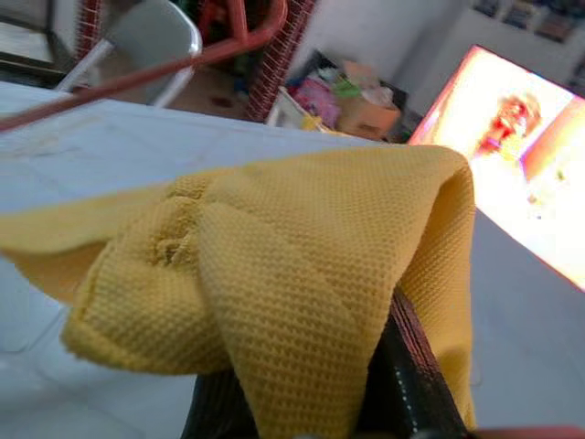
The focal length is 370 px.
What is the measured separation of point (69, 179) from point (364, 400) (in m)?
0.29

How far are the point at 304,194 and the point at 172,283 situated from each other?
2.9cm

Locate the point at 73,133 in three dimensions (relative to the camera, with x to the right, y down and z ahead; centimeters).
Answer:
(-19.6, -7.4, 32.7)

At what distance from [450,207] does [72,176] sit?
0.29m

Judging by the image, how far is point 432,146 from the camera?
9.3cm

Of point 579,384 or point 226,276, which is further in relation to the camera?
point 579,384

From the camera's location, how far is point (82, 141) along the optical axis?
1.061 ft

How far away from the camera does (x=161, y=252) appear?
64 millimetres

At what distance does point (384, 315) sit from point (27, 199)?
27.3 cm

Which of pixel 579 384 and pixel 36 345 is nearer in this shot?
pixel 36 345

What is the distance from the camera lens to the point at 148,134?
1.241ft

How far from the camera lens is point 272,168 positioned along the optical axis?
3.21 inches

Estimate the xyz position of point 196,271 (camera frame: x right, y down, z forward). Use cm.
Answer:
(-1.6, 0.9, 6.1)

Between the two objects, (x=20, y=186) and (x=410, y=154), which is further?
(x=20, y=186)

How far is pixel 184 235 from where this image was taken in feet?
0.22

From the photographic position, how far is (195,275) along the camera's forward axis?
0.200ft

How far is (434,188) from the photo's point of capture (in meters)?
0.08

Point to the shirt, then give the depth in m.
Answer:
[275,265], 0.057 m
